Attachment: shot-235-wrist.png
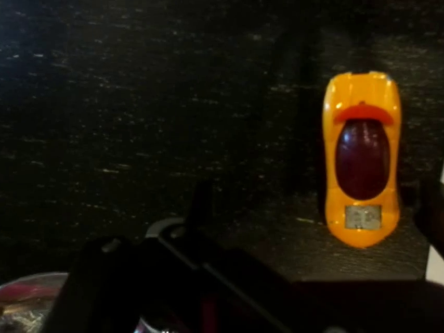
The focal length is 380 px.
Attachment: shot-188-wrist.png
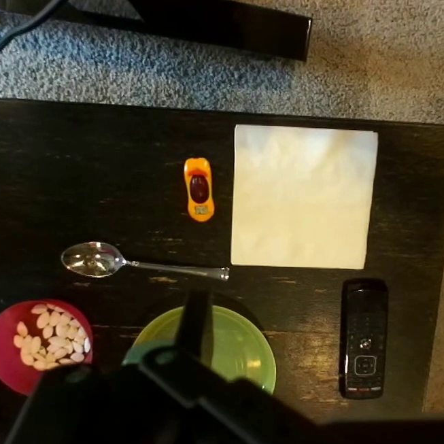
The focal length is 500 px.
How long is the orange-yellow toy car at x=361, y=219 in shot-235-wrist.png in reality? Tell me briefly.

Probably 6.9 centimetres.

